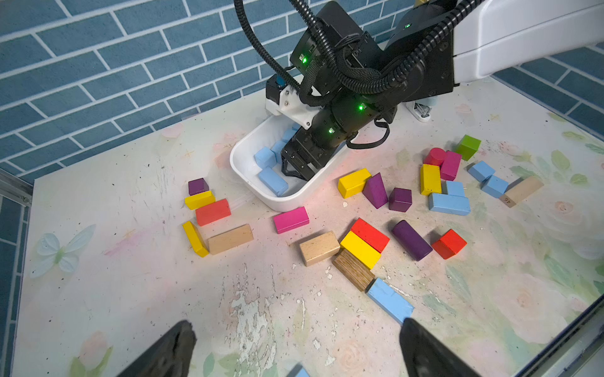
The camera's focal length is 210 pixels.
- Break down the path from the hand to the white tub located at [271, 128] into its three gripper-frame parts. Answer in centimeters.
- Left: 4.8 centimeters, then up: 1.8 centimeters, then forward: 38.5 centimeters
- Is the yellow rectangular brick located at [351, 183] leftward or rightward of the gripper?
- Right
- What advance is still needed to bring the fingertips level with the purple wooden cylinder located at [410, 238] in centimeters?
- Approx. 21.0 centimeters
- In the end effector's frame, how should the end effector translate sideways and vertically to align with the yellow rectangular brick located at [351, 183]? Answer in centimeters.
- Right: 10.2 centimeters, then down: 5.9 centimeters
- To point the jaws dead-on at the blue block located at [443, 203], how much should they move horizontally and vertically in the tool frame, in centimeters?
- Right: 26.2 centimeters, then down: 8.2 centimeters
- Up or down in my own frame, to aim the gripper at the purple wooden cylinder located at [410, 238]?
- Down
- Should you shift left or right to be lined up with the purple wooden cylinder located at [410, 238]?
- Right
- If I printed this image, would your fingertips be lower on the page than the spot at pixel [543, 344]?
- No
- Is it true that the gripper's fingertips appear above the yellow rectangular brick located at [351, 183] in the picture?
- No
